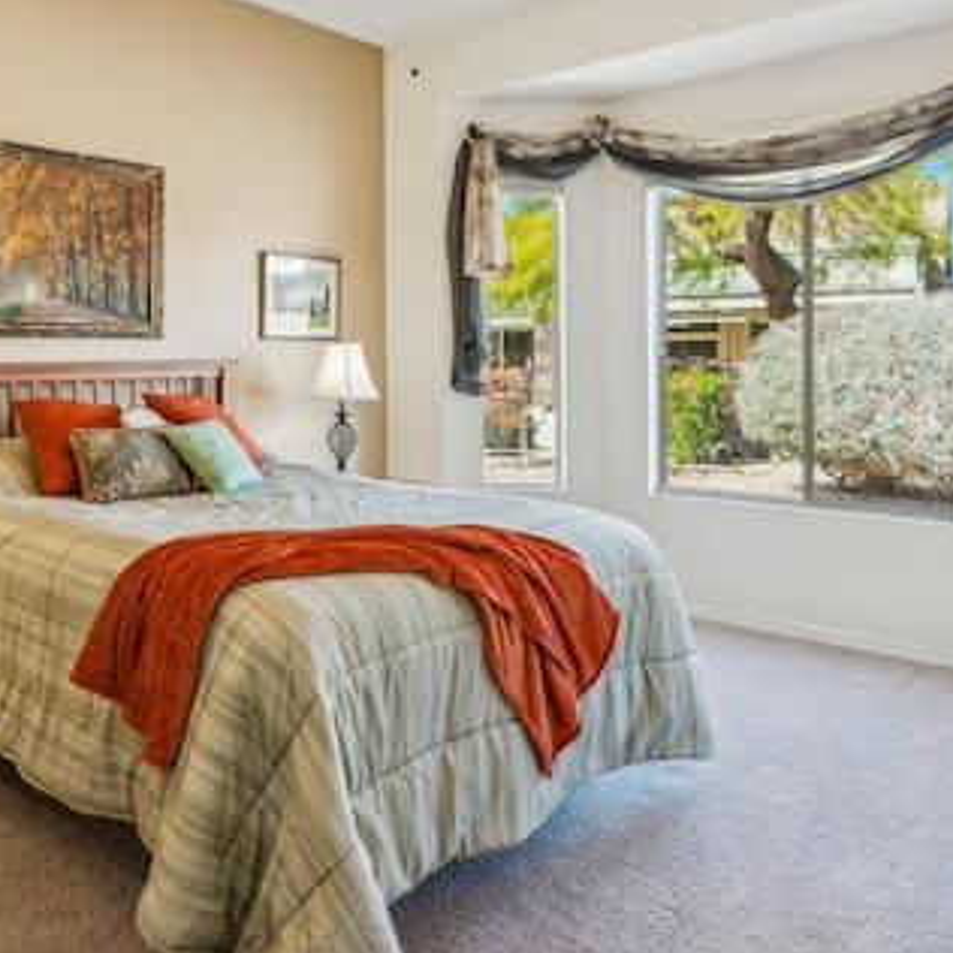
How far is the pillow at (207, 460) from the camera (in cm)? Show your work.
Endpoints: (161, 431), (265, 481)
True size ≈ 44.0 cm
Apparent size = √((265 - 161)² + (481 - 431)²) = 115 px
Focal length ≈ 940 px
Depth = focal length × true size / apparent size = 940 × 44.0 / 115 = 359.7 cm
